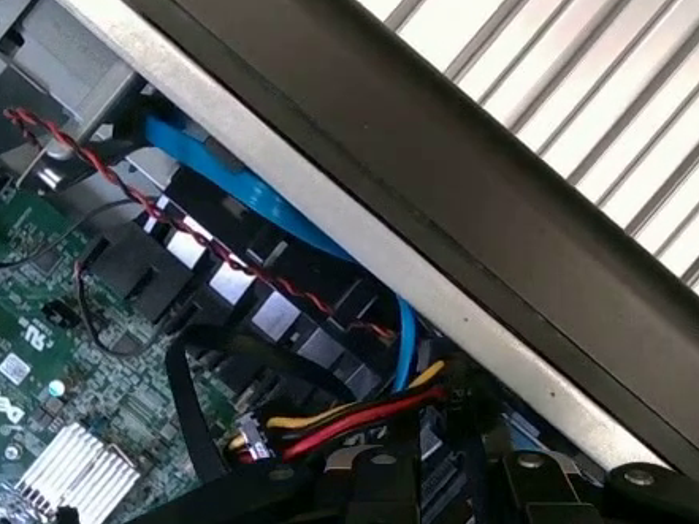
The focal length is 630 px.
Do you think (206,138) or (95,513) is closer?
(206,138)

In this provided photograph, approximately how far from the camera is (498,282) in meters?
0.149

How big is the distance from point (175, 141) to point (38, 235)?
0.183 metres

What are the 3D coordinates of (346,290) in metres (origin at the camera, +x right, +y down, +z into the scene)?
(-0.001, 0.010, 0.218)

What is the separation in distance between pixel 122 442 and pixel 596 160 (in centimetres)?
28.2

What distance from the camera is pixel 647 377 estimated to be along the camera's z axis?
0.147 meters

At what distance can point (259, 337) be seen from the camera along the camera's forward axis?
234 millimetres

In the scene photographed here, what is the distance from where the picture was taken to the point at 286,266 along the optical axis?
0.220 metres

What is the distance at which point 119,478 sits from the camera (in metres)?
0.321

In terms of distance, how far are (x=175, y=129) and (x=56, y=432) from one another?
22.0cm

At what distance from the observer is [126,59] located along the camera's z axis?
15.4 centimetres

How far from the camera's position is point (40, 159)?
165mm

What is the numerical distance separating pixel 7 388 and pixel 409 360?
0.745ft

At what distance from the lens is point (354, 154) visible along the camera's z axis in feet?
0.486

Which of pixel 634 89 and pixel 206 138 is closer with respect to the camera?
pixel 206 138

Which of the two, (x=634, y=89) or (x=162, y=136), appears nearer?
(x=162, y=136)

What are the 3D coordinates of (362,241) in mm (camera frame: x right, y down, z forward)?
(3, -5, 151)
